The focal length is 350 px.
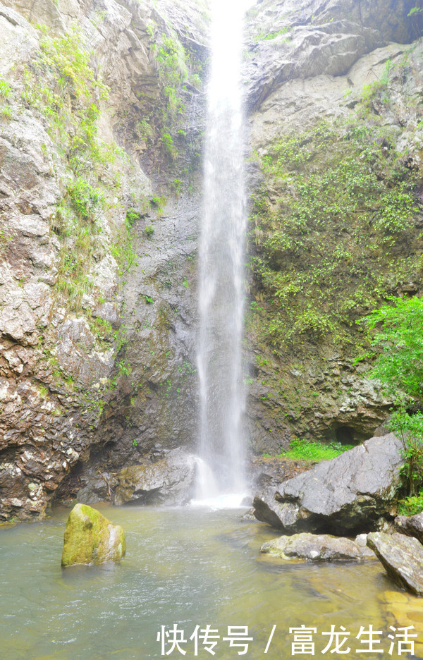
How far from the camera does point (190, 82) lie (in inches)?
659

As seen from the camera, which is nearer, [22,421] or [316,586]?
[316,586]

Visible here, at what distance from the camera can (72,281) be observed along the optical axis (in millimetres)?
9180

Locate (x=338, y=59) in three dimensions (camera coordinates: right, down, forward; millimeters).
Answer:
(5331, -11390, 14906)

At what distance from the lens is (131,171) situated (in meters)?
13.6

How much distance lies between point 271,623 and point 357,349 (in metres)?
8.92

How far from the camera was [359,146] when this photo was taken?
41.3 feet

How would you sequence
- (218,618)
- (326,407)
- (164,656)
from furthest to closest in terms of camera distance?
1. (326,407)
2. (218,618)
3. (164,656)

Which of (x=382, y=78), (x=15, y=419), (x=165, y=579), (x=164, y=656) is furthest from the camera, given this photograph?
(x=382, y=78)

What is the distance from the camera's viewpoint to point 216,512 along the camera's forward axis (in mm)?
7855

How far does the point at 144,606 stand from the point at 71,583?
3.66 feet

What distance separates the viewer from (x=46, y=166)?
8.93 metres

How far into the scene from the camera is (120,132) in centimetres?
1398

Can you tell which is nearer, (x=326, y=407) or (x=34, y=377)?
(x=34, y=377)

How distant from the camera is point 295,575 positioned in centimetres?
446

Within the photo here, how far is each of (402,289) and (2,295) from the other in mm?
10876

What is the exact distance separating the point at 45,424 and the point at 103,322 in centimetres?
310

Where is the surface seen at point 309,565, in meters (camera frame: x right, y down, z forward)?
(1.32, 3.18, 4.77)

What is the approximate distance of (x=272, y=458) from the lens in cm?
1048

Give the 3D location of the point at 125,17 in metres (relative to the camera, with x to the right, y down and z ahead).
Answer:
(-3.38, -12.23, 13.87)

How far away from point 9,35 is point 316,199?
10323mm

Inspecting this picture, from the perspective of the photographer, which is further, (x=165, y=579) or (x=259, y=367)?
(x=259, y=367)

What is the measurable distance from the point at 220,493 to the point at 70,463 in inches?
158
